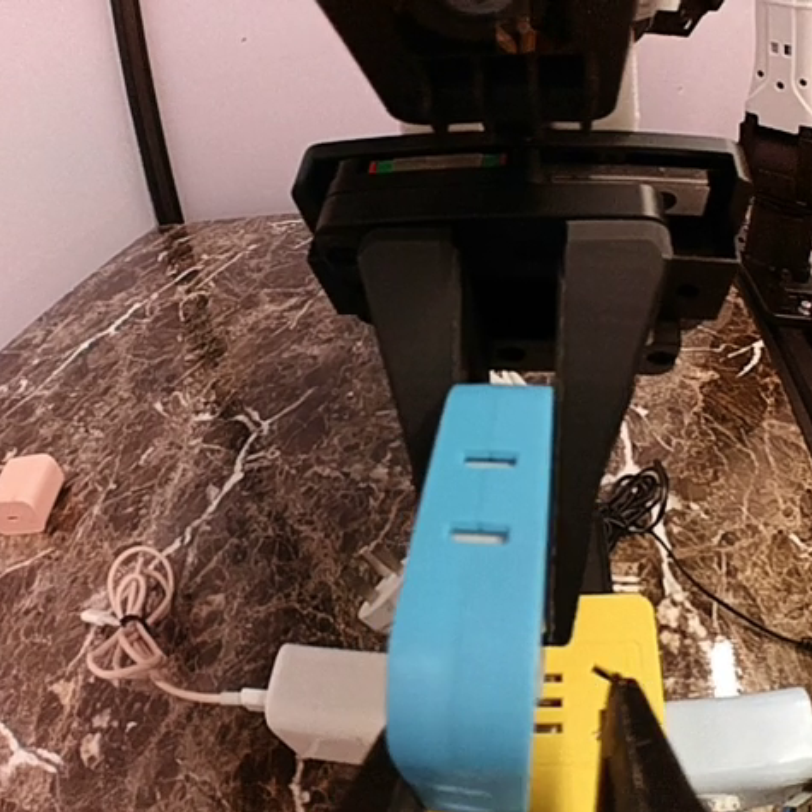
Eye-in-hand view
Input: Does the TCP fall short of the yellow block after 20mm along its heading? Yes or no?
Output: Yes.
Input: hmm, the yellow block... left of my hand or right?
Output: Right.
